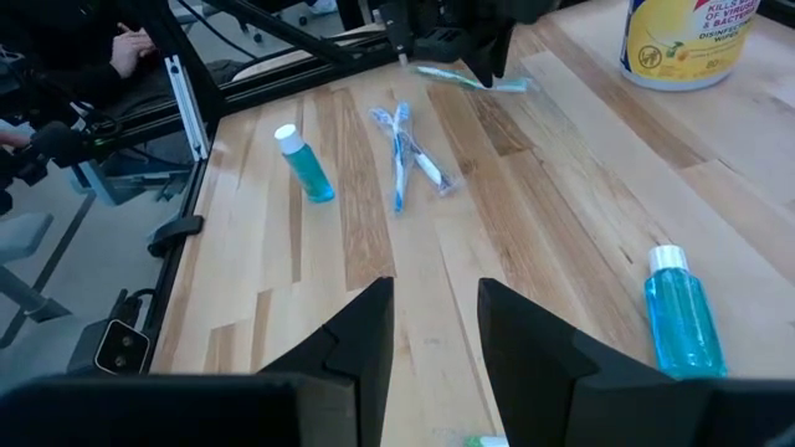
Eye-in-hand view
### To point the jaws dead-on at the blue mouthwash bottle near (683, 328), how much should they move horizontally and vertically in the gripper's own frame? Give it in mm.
Shift 167 mm right and 92 mm down.

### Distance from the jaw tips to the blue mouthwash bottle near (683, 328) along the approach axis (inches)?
5 in from the fingertips.

